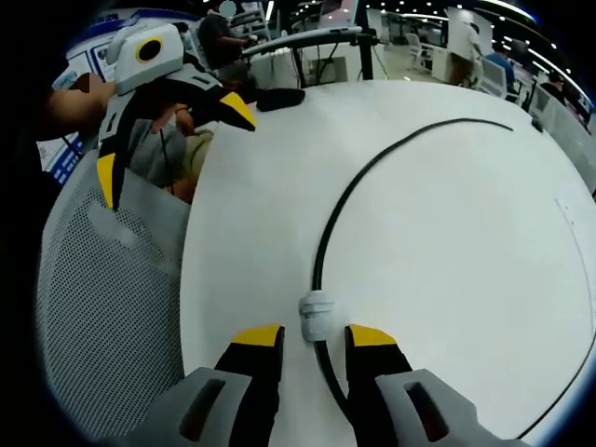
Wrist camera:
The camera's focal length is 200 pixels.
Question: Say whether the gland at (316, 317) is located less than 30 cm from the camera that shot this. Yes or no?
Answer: Yes.

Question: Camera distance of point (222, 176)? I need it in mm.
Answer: 238 mm.

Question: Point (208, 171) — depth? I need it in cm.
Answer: 25.2 cm.

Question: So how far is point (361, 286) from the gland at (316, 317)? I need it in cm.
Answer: 4.0 cm.

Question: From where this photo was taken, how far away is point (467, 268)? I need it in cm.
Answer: 12.2 cm.

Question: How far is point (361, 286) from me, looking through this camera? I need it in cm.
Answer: 13.5 cm.

